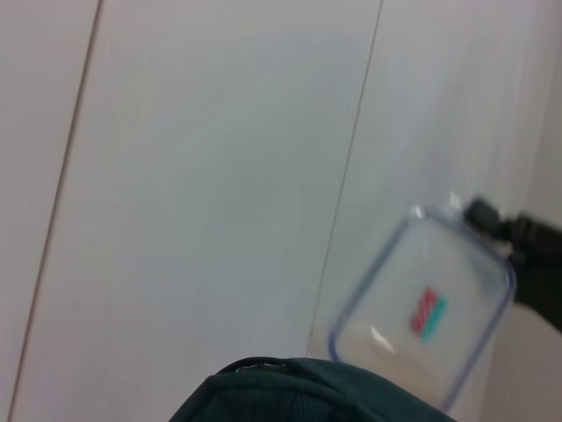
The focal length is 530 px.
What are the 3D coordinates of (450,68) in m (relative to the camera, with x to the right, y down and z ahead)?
(0.294, -0.244, 0.903)

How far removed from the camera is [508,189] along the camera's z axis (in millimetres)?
1368

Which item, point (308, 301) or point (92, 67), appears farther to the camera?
point (308, 301)

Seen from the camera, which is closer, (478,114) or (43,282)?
(43,282)

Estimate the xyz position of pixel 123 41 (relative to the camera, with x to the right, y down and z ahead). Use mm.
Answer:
(-105, -119, 372)

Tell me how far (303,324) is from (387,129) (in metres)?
0.30

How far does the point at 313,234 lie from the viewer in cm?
63.0

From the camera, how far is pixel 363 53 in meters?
0.66

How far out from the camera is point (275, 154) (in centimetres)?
54.1

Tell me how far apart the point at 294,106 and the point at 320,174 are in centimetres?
9.8

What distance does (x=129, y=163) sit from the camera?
0.39 m

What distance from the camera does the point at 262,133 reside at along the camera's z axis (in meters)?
0.52

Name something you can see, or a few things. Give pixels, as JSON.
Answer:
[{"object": "lunch box", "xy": [423, 317]}]

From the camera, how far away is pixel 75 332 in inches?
15.03

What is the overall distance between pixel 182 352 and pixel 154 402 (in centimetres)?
4.6

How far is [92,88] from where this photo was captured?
0.36 meters

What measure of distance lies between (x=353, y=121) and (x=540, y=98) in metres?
1.05

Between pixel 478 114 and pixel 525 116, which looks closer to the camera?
pixel 478 114
